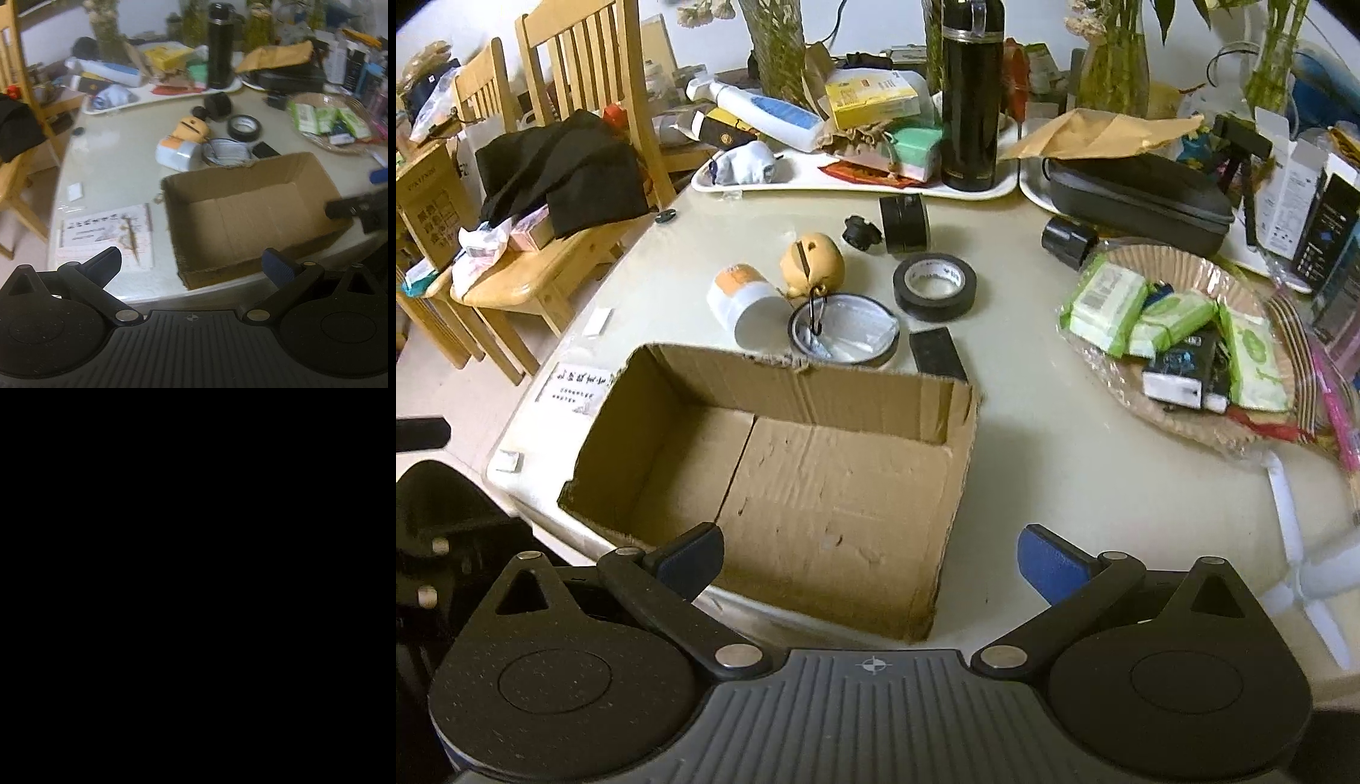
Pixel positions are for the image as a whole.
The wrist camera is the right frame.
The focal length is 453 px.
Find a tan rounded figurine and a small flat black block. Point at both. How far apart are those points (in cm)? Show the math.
Tan rounded figurine: at (813, 266), depth ≈ 36.6 cm
Small flat black block: at (936, 356), depth ≈ 33.4 cm
Offset in the image plane ≈ 12.8 cm
Depth offset = 36.6 - 33.4 = 3.2 cm
Straight-line distance = √(offset in the image plane² + depth offset²) = √(12.8² + 3.2²) = 13.2 cm
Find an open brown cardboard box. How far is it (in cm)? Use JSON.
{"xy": [811, 477], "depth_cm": 30.2}
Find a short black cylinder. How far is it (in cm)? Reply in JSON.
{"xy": [905, 221], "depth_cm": 37.8}
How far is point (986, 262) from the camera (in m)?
0.409
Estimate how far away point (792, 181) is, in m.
0.515
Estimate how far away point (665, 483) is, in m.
0.306
